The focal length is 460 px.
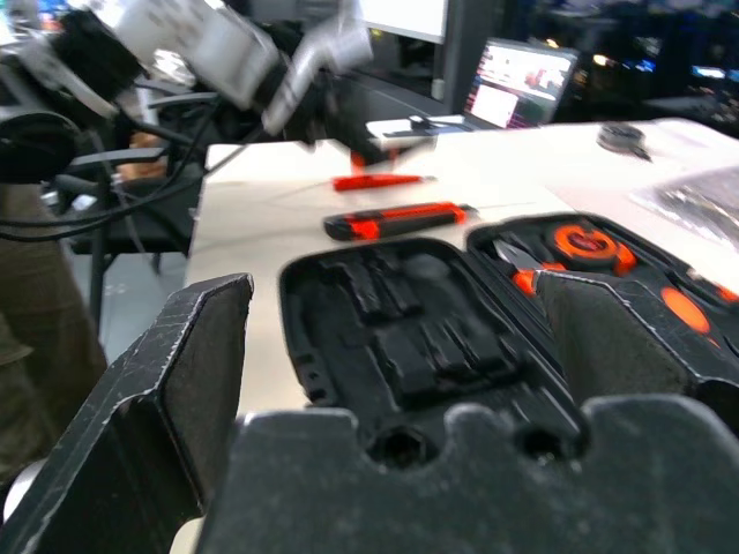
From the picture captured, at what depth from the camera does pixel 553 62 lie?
88.9cm

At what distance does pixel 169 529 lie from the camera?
0.207 feet

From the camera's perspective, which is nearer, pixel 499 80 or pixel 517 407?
pixel 517 407

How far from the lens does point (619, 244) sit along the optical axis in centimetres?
36.3

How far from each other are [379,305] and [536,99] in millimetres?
806

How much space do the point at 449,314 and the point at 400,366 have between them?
0.208ft

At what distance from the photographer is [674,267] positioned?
333 millimetres

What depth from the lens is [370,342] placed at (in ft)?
0.97

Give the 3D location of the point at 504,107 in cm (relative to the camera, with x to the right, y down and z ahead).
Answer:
(31.6, -37.3, 102.0)

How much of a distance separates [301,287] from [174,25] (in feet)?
0.69

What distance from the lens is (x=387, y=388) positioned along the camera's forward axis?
26.6 centimetres

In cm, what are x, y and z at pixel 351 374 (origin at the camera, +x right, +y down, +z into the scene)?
(-0.7, 6.1, 27.6)

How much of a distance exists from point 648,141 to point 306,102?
0.58 m

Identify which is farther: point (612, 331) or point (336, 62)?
point (336, 62)

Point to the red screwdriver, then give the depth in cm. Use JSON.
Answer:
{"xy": [381, 182], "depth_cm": 52.8}

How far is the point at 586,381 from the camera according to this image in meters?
0.08

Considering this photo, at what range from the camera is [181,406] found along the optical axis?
0.06 m

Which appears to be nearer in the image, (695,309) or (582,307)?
(582,307)
